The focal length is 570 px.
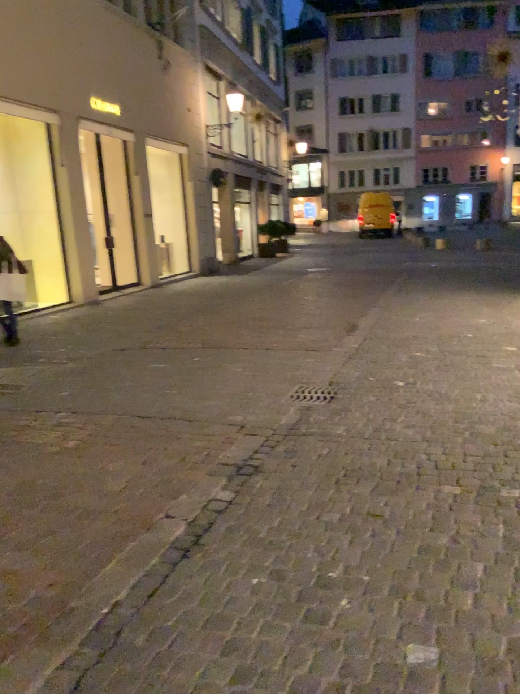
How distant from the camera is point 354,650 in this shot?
1.77 m

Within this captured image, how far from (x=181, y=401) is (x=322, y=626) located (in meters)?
2.85

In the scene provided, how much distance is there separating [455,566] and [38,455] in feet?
8.32

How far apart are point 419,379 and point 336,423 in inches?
45.3

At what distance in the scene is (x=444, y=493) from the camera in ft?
9.06

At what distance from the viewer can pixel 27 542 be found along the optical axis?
2.57 meters

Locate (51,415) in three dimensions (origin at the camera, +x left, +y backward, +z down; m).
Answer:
(1.57, -4.34, 0.57)

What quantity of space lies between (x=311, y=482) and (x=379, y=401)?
1435 mm

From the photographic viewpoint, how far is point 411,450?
10.9ft

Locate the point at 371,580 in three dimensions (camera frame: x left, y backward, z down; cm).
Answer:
(-41, -212, 89)

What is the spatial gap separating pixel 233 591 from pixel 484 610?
88 centimetres

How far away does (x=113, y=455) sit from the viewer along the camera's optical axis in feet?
11.5

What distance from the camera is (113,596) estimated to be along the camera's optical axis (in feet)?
7.08

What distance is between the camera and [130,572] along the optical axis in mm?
2309

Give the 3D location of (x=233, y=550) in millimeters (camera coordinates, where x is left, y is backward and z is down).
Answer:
(109, -2412, 887)

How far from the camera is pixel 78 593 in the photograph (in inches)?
86.0

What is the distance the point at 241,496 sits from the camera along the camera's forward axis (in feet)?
9.57
